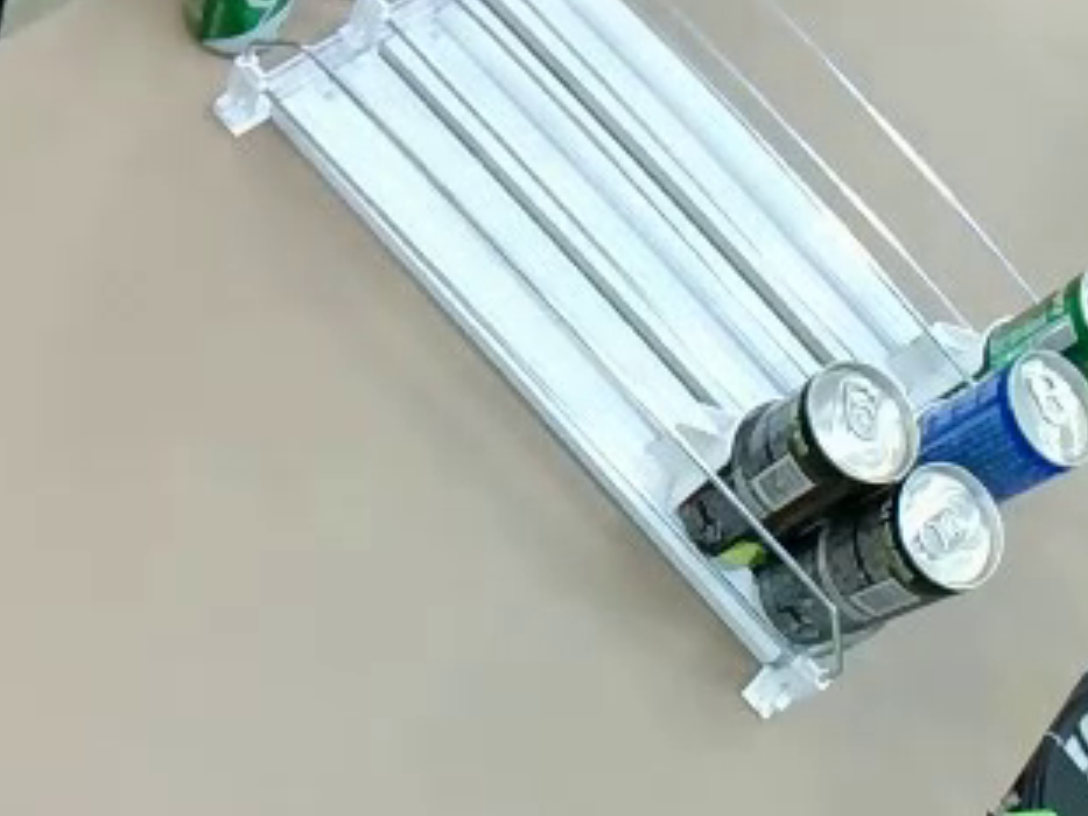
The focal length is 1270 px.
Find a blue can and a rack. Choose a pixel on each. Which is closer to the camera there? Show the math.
Blue can: pixel (1023, 425), depth ≈ 48.6 cm
Rack: pixel (613, 215), depth ≈ 61.3 cm
Compare the depths: 48.6 < 61.3
Closer to the camera: blue can
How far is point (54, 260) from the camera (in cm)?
51.0
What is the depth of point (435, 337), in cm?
56.5
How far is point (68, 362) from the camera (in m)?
0.500
